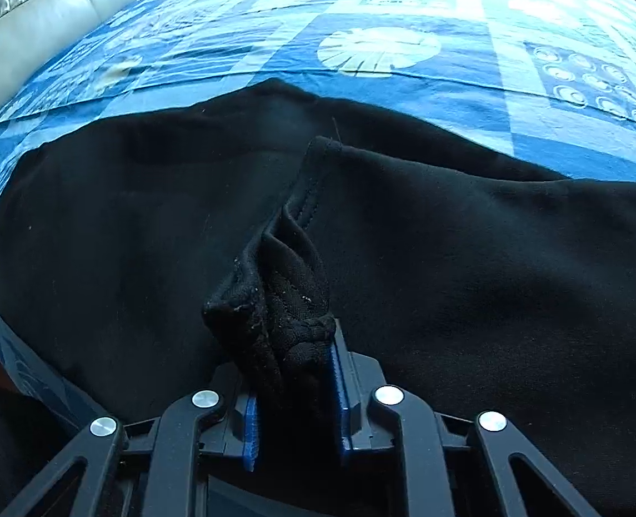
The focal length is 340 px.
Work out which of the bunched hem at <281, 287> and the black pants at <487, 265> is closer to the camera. The bunched hem
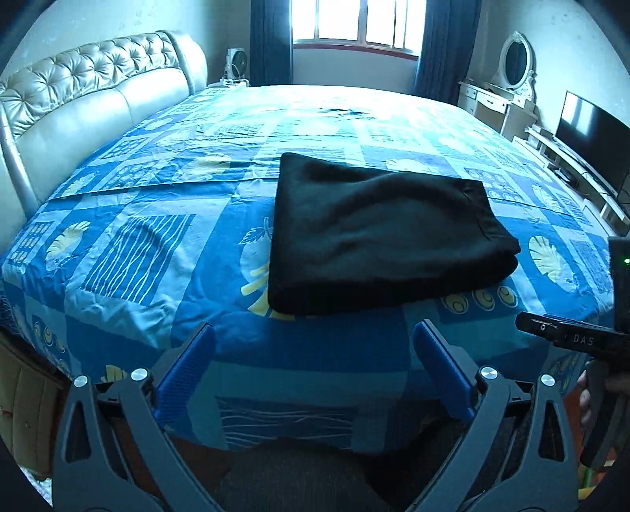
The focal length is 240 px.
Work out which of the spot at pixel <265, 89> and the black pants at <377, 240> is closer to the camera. The black pants at <377, 240>
